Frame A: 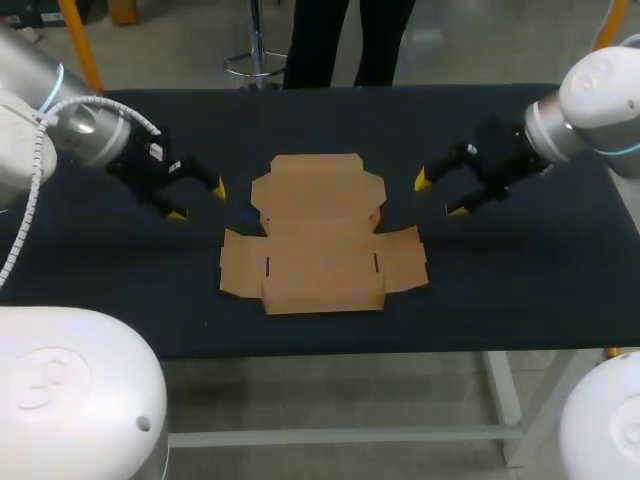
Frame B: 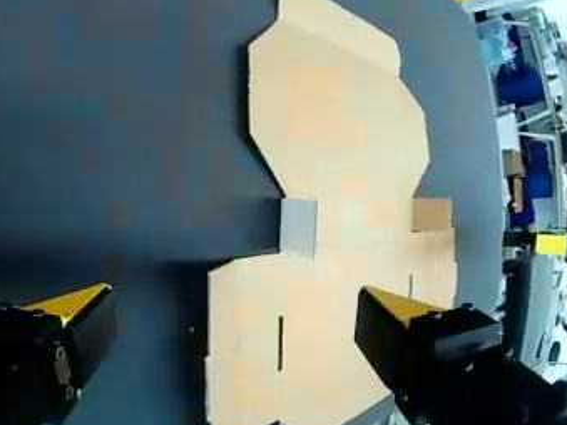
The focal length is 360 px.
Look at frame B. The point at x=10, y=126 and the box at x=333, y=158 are 0.23 m apart.
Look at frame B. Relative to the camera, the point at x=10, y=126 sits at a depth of 0.13 m.
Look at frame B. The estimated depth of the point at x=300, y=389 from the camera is 0.26 m.
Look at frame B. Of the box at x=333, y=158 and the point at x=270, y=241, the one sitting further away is the box at x=333, y=158.
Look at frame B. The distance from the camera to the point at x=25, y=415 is 0.05 m.
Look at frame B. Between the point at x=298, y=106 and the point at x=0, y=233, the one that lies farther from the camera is the point at x=298, y=106.
